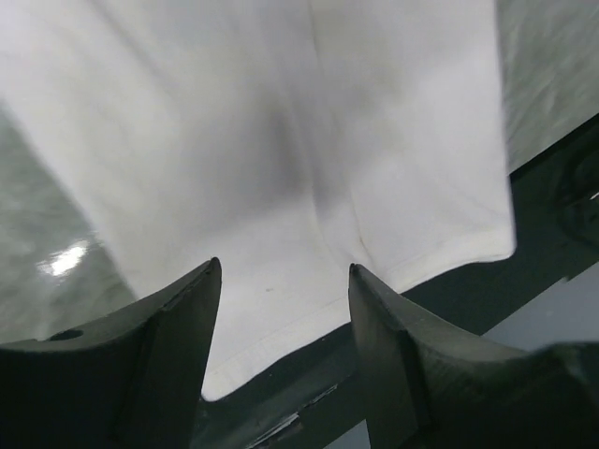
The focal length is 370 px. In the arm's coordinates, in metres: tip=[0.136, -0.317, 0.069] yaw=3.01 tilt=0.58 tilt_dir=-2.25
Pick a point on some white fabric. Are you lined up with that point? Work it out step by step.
White fabric: at (292, 139)
Spot straight below the gripper: (253, 220)
Gap right in the image ≈ 0.022 m
Gap up in the image ≈ 0.043 m
Image right, in the arm's axes = (cos(yaw), sin(yaw)) = (cos(3.01), sin(3.01)) = (-0.991, 0.131)
Image up, in the arm's axes = (-sin(yaw), cos(yaw)) = (-0.131, -0.991)
Move = gap right * image right + gap up * image up = 0.022 * (-0.991, 0.131) + 0.043 * (-0.131, -0.991) = (-0.027, -0.040) m
New position = tip + move = (0.136, -0.317) + (-0.027, -0.040) = (0.109, -0.357) m
Length of the move = sqrt((-0.027)^2 + (-0.040)^2) = 0.048 m
Lined up (within 0.02 m)? 0.048 >= 0.02, so no
